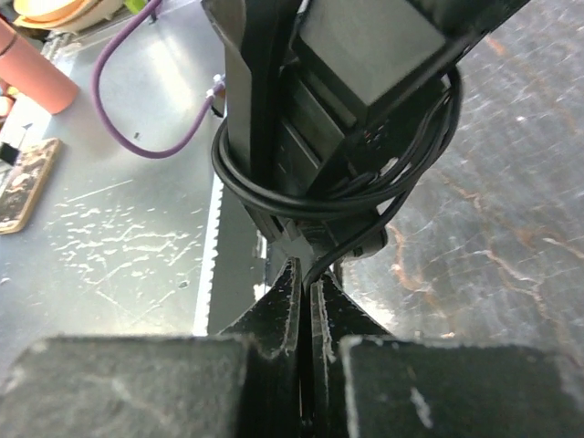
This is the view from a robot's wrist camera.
Query: please estimate depth for the surface at (67, 327)
Result: 40.7 cm
Query: How far apart are the surface at (164, 91) and the surface at (531, 272) in real space, point to point?
Result: 49.1 cm
Query: Of the two, the surface at (497, 290) and the surface at (432, 47), which is closest to the camera?
Result: the surface at (432, 47)
Query: Tell me how far it is between the surface at (497, 290) and the surface at (393, 276).
Result: 7.2 cm
Query: Pick the nearer of the surface at (83, 273) and the surface at (531, 272).
Result: the surface at (531, 272)
